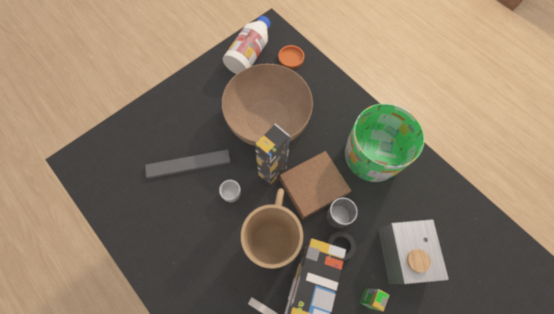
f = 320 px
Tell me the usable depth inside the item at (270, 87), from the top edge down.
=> 6.6 cm
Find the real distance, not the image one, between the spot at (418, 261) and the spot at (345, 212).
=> 14.9 cm
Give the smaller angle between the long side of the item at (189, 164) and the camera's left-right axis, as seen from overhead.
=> 12°
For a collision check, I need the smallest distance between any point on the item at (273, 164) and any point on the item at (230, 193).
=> 4.5 cm
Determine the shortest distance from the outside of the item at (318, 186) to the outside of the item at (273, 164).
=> 0.5 cm
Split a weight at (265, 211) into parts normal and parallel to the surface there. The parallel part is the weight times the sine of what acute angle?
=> 85°
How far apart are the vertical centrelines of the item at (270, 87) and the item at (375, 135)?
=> 22.5 cm
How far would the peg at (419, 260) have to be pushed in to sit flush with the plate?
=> 0.7 cm
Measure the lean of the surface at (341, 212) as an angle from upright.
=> 90°
